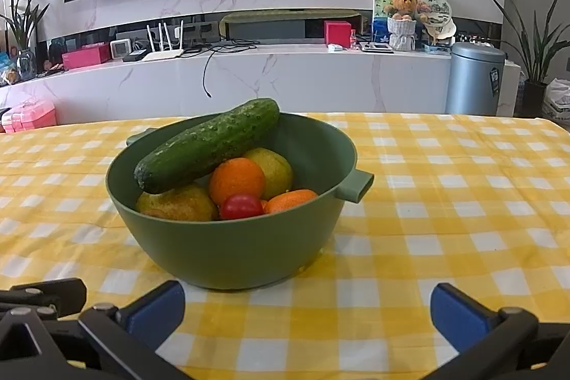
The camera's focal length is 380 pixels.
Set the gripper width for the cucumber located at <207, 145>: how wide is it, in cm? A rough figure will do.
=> Around 4cm across.
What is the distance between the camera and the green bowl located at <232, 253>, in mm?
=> About 226mm from the camera.
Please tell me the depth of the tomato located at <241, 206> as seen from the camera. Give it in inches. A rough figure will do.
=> About 10in from the camera.
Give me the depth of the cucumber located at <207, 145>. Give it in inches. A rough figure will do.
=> It's 11in away.
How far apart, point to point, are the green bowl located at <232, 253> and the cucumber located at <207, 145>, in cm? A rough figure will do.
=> I'd say 10cm.
